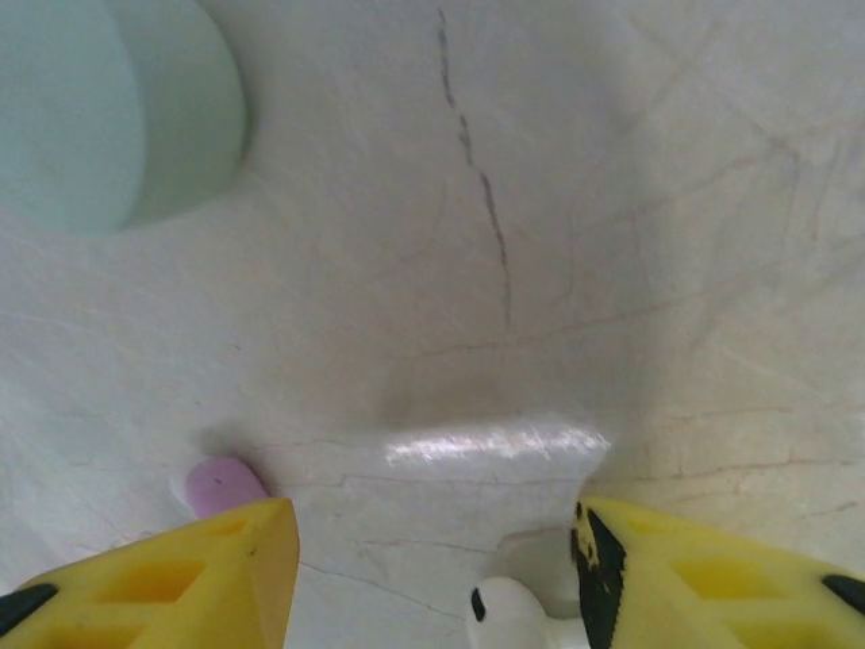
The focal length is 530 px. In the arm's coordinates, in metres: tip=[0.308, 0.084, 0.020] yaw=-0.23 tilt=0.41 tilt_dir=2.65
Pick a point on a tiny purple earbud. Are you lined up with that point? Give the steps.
Tiny purple earbud: at (223, 484)
Spot straight below the gripper: (454, 493)
Error right in the picture: about -0.049 m
Error up in the picture: about -0.005 m
Picture right, in the arm's axes = (cos(yaw), sin(yaw)) = (cos(-0.23), sin(-0.23)) = (0.974, -0.228)
Picture up, in the arm's axes = (-sin(yaw), cos(yaw)) = (0.228, 0.974)
Move = error right * picture right + error up * picture up = -0.049 * (0.974, -0.228) + (-0.005) * (0.228, 0.974) = (-0.049, 0.006) m
Target = tip + move = (0.308, 0.084) + (-0.049, 0.006) = (0.259, 0.090) m
Length of the move = sqrt((-0.049)^2 + 0.006^2) = 0.049 m
Lined up (within 0.02 m)? 0.049 >= 0.02, so no
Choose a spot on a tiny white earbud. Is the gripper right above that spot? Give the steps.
Tiny white earbud: at (507, 615)
Spot straight below the gripper: (454, 493)
Error right in the picture: about 0.013 m
Error up in the picture: about -0.017 m
Picture right, in the arm's axes = (cos(yaw), sin(yaw)) = (cos(-0.23), sin(-0.23)) = (0.974, -0.228)
Picture up, in the arm's axes = (-sin(yaw), cos(yaw)) = (0.228, 0.974)
Move = error right * picture right + error up * picture up = 0.013 * (0.974, -0.228) + (-0.017) * (0.228, 0.974) = (0.009, -0.020) m
Target = tip + move = (0.308, 0.084) + (0.009, -0.020) = (0.317, 0.064) m
Length of the move = sqrt(0.009^2 + (-0.020)^2) = 0.022 m
Lined up (within 0.02 m)? 0.022 >= 0.02, so no
